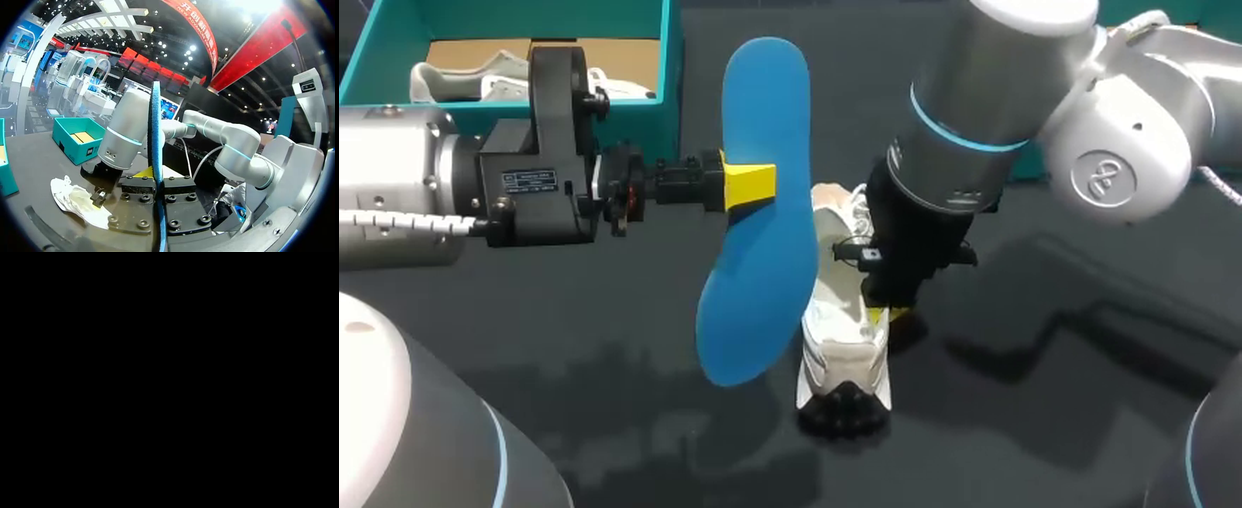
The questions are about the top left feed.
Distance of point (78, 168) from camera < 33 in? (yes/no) yes
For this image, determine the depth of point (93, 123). 78 cm
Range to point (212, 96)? 219 cm
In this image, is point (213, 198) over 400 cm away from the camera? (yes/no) no
